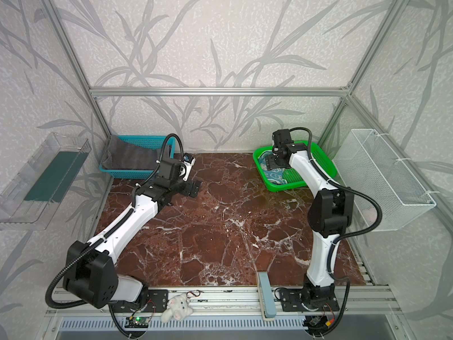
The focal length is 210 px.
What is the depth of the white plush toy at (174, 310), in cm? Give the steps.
Opposite edges: (161, 316), (187, 303)
Real size ≈ 9.8 cm
Apparent size = √((187 - 161)² + (316 - 303)²) = 29 px
Distance = focal length · real size / apparent size = 210 · 9.8 / 29 = 71.0 cm
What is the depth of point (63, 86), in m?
0.83
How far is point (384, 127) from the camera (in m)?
0.81
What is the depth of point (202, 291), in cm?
78.4
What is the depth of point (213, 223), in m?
0.95
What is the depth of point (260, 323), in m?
0.71
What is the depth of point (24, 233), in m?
0.66
